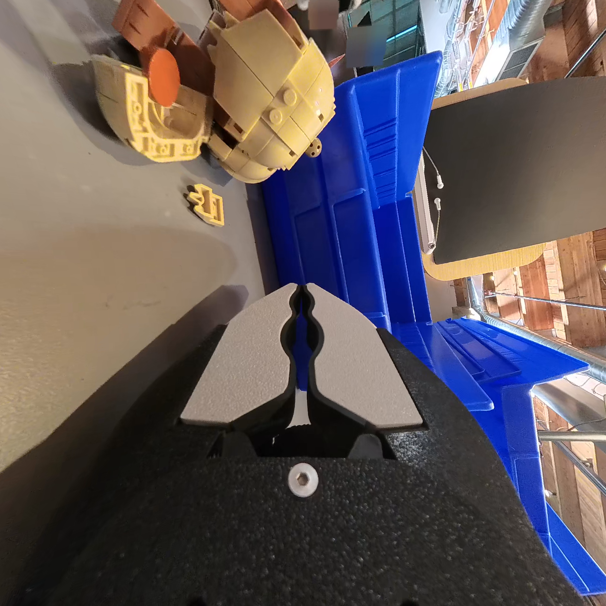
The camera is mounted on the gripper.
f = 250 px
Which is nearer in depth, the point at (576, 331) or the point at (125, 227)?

point at (125, 227)

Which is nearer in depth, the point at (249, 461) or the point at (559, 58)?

point at (249, 461)

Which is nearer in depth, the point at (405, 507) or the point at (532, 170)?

point at (405, 507)

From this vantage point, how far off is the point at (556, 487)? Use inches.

191

